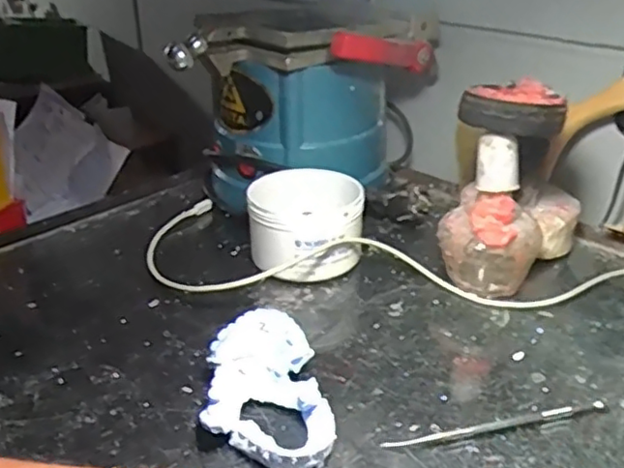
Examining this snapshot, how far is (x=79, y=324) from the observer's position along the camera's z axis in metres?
0.482

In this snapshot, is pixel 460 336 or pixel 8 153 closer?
pixel 460 336

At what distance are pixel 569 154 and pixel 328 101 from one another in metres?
0.241

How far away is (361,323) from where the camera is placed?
476 mm

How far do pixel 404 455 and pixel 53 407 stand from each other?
0.211 metres

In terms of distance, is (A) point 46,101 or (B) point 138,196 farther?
(A) point 46,101

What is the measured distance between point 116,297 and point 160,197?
193mm

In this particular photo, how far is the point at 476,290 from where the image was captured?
49.7cm

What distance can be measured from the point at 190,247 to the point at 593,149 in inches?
15.14

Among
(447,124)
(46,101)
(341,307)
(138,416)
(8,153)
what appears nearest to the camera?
(138,416)

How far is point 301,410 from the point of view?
15.07 inches

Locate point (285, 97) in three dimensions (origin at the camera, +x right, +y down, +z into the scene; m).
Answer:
(-0.022, -0.114, 0.549)

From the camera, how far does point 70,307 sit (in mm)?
507

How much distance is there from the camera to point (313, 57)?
545mm

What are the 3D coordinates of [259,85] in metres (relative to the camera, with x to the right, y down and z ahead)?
(-0.044, -0.126, 0.559)

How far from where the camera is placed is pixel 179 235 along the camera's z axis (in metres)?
0.603

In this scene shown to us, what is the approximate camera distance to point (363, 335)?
0.459 m

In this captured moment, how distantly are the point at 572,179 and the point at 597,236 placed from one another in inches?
3.19

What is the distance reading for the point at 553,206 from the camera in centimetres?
54.9

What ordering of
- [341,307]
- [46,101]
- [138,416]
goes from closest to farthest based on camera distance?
[138,416] → [341,307] → [46,101]

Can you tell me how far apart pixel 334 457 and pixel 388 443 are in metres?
0.033

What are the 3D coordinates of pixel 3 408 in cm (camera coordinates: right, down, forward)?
(-18.7, 10.6, 39.8)

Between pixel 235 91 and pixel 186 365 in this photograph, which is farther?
pixel 235 91
